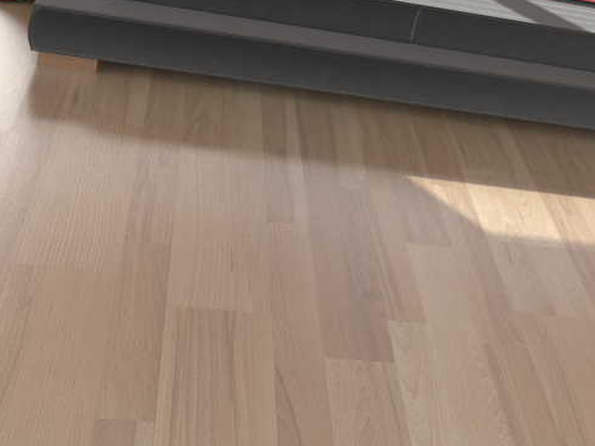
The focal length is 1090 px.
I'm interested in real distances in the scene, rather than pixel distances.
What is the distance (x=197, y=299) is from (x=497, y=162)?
1156 mm

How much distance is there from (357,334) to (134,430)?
0.54 metres

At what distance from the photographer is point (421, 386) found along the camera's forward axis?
219 cm

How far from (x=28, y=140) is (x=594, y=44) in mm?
1712

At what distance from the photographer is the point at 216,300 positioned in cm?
232

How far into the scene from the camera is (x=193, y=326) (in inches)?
88.2

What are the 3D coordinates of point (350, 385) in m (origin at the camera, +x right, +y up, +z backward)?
(0.11, -0.31, -2.16)

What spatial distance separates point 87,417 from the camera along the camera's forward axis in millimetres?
1978

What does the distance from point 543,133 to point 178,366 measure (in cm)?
166

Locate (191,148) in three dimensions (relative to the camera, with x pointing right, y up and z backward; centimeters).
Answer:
(-27, 20, -287)

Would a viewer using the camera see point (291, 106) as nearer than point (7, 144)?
No

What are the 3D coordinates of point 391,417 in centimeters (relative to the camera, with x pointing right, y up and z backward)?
(18, -37, -210)

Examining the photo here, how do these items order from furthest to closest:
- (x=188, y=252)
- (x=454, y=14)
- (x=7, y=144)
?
(x=454, y=14)
(x=7, y=144)
(x=188, y=252)

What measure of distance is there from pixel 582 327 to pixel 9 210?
1302mm

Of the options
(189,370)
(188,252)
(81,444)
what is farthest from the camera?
(188,252)

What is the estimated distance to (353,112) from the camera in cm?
323

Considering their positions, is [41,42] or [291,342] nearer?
[291,342]

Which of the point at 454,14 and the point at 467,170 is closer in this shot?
the point at 467,170

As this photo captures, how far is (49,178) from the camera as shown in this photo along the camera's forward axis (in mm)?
2627

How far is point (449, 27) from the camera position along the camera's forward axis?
128 inches

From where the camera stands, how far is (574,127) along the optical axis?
3304 mm

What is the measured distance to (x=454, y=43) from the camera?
3291mm

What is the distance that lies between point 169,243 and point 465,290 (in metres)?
0.68
